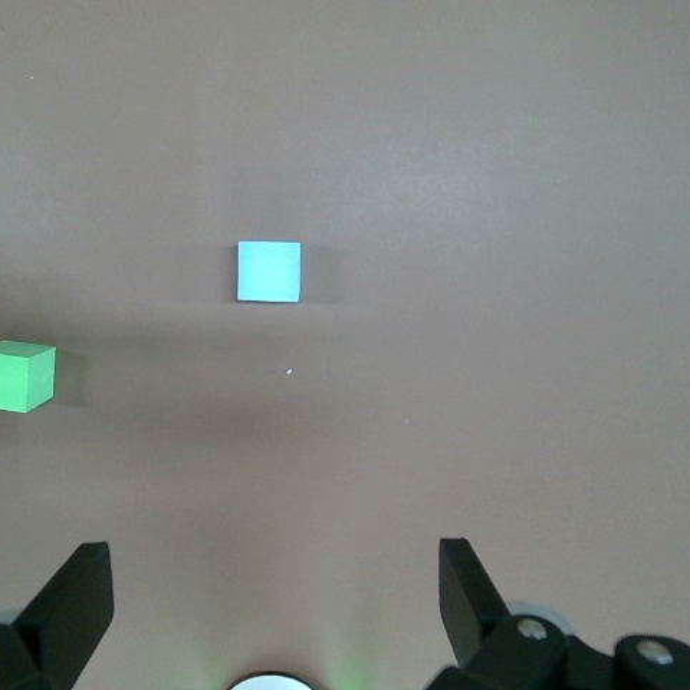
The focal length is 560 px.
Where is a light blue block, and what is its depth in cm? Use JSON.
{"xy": [269, 265], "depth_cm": 55.0}
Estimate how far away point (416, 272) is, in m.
0.61
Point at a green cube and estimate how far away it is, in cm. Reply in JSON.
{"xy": [10, 373], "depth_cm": 57.0}
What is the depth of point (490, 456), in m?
0.64
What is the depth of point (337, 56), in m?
0.57
